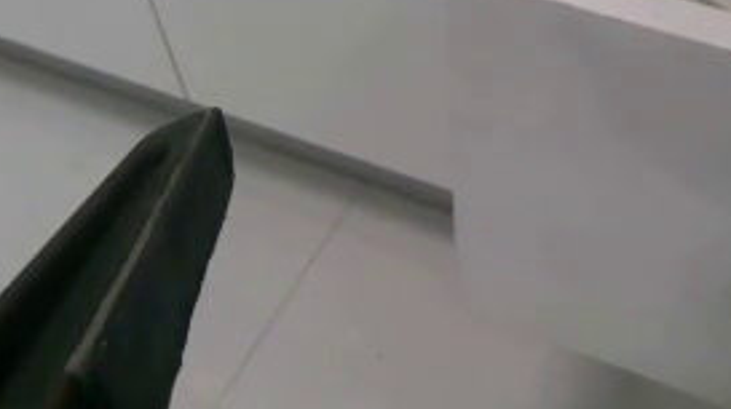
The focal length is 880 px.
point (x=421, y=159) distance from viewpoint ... 27.6 inches
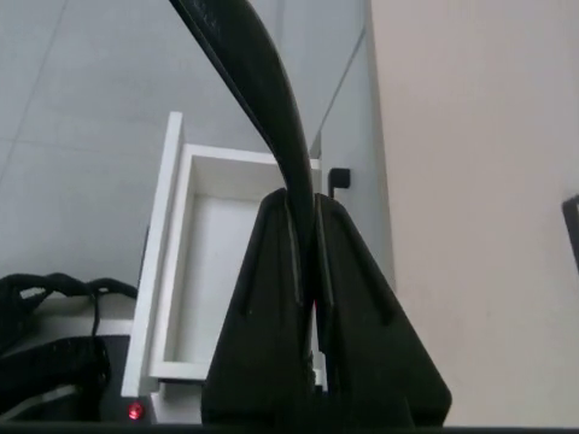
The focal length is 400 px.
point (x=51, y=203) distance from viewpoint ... 38.8 inches
